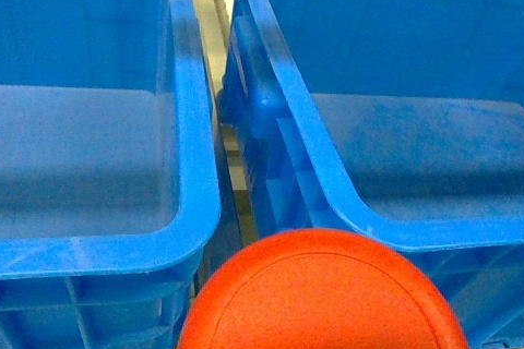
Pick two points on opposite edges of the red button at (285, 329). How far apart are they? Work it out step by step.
Physical size ≈ 3.8 cm
Endpoints: (182, 329), (461, 329)
Size in pixels = 461 − 182 = 279 px
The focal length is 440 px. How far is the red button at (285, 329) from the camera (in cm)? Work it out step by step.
Distance from the camera = focal length × physical size ÷ size in pixels = 440 × 3.8 ÷ 279 = 6.0 cm
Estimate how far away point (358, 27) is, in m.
0.45
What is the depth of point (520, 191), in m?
0.47
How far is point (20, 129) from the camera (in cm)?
39.2
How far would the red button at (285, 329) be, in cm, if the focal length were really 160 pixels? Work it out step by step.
Distance from the camera = focal length × physical size ÷ size in pixels = 160 × 3.8 ÷ 279 = 2.2 cm
